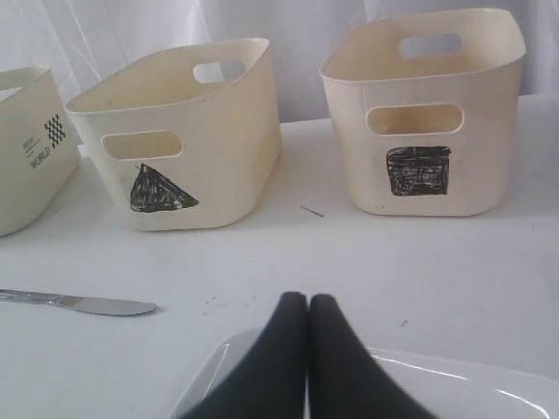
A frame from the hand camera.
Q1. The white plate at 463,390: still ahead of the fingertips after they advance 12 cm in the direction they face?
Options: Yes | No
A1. Yes

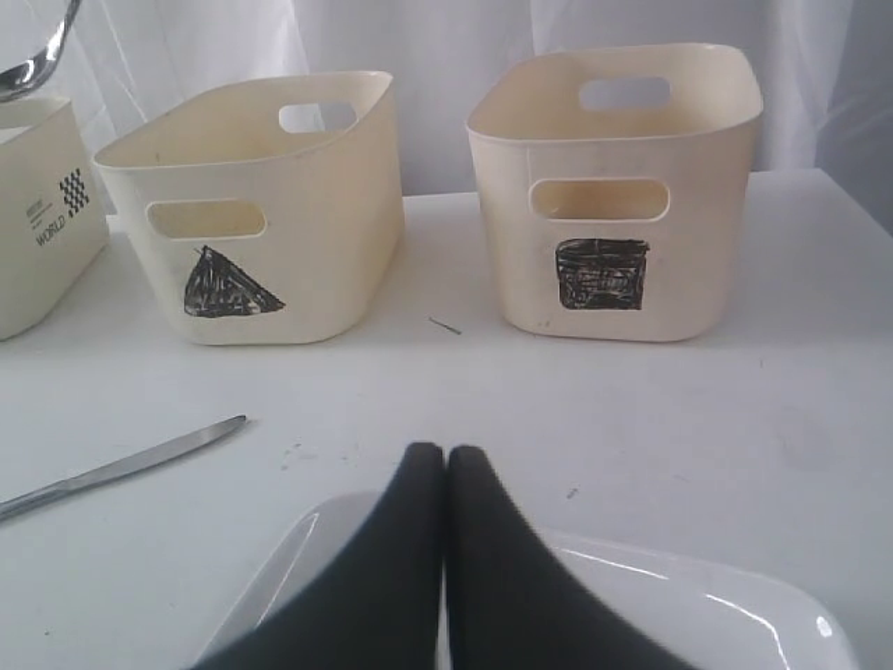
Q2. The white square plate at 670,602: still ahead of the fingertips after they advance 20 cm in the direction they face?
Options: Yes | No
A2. No

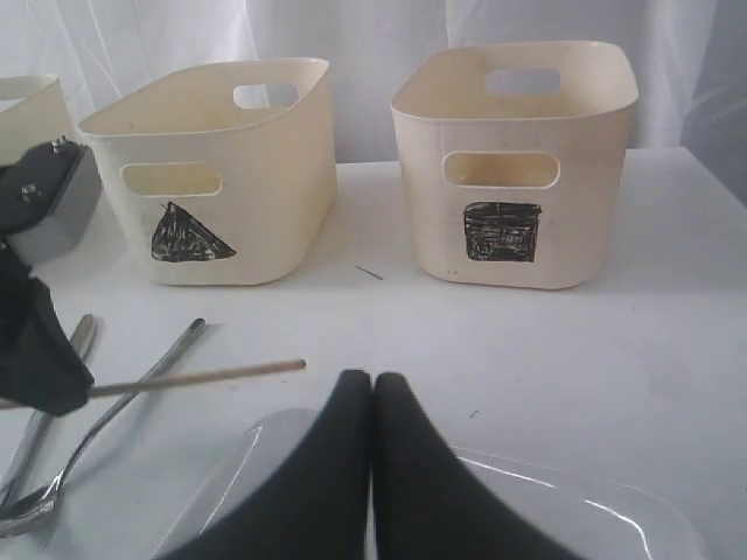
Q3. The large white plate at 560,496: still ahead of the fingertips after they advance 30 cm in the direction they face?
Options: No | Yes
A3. No

